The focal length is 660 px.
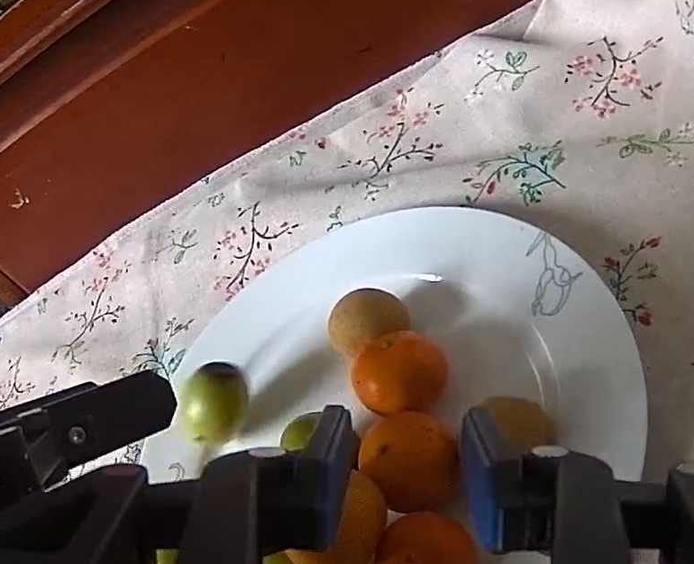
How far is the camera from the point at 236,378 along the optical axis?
265 millimetres

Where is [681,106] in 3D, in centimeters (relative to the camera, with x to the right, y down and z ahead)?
(14.6, -7.7, 26.1)

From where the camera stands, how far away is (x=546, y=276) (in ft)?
0.770

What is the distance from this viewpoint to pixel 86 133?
361 millimetres

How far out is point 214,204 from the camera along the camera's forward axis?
37.9 centimetres

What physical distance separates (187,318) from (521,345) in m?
0.184

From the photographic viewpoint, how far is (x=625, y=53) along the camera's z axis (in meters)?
0.296

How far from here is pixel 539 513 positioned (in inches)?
3.72

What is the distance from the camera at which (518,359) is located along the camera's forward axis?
22.9cm

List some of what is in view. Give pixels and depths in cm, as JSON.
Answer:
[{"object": "orange", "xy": [410, 460], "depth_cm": 20.0}]

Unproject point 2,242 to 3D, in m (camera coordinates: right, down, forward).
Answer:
(-0.231, -0.025, 0.406)

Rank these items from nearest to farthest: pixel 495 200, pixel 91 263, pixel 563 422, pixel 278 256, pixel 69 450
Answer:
pixel 69 450, pixel 563 422, pixel 495 200, pixel 278 256, pixel 91 263

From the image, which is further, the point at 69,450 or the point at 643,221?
the point at 643,221

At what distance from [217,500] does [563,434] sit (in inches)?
5.78

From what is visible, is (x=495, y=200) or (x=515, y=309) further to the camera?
(x=495, y=200)

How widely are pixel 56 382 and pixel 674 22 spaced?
38.7cm

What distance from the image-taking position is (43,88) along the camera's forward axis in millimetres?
335

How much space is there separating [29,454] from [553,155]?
230mm
